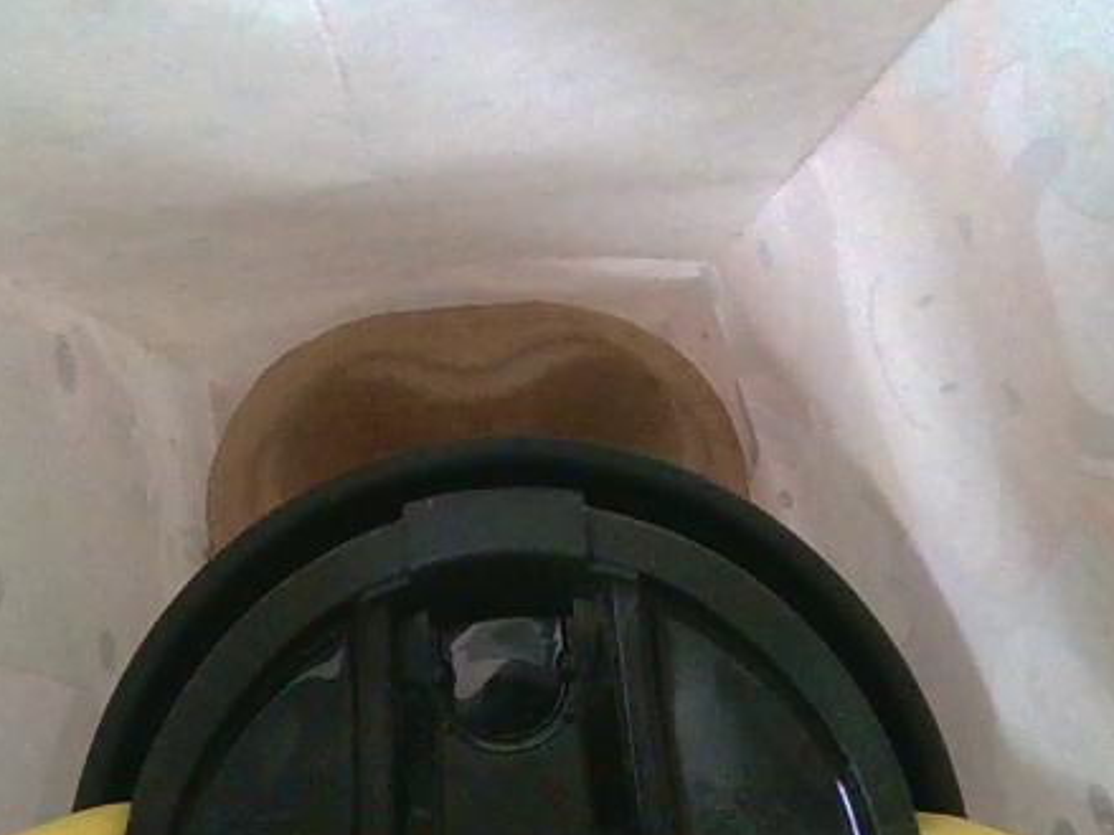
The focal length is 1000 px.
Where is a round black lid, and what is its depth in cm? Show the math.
Position in the image: (526, 782)
Endpoints: (87, 765), (947, 763)
Size in the image = sqrt((947 - 87)^2 + (765 - 763)^2) = 860 px
Actual size: about 8.3 cm
Depth = focal length * actual size / size in the image = 1000 * 8.3 / 860 = 9.7 cm
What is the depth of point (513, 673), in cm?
9.3
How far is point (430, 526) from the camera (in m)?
0.090
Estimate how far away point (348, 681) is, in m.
0.091
